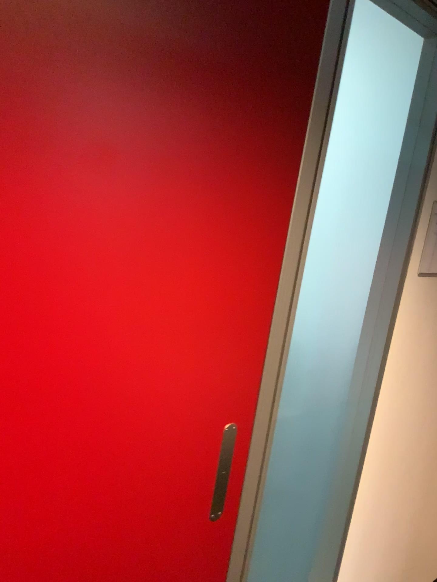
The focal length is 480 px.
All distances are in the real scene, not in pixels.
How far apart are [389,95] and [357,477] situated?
44.7 inches

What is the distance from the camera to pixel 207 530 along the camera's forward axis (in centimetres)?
110

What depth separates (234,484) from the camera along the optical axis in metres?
1.12

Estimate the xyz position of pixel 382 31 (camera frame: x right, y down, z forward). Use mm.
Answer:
(425, -653, 1246)

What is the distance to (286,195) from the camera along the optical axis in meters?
1.01

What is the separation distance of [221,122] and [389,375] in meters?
1.00

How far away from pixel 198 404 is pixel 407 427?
967 millimetres

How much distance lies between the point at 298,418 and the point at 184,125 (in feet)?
3.01

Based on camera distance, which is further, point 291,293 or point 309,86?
point 291,293

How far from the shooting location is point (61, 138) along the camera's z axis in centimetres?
69

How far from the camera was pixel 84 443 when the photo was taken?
32.7 inches

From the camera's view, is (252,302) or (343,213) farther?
(343,213)

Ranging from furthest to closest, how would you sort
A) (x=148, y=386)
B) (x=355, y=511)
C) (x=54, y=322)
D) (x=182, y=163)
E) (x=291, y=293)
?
(x=355, y=511)
(x=291, y=293)
(x=148, y=386)
(x=182, y=163)
(x=54, y=322)

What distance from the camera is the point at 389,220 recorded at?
1.40 metres

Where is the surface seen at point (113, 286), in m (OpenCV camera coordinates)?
(-0.17, 0.00, 0.80)

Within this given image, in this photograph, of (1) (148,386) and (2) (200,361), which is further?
(2) (200,361)

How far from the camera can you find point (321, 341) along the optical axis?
137 centimetres

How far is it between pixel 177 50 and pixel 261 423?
31.4 inches

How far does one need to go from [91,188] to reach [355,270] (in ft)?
3.01

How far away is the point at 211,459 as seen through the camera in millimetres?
1049

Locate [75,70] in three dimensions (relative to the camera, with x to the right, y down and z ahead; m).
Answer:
(-0.20, -0.30, 0.68)

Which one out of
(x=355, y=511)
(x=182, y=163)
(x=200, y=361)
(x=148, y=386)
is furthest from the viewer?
(x=355, y=511)

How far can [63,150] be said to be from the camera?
694 millimetres
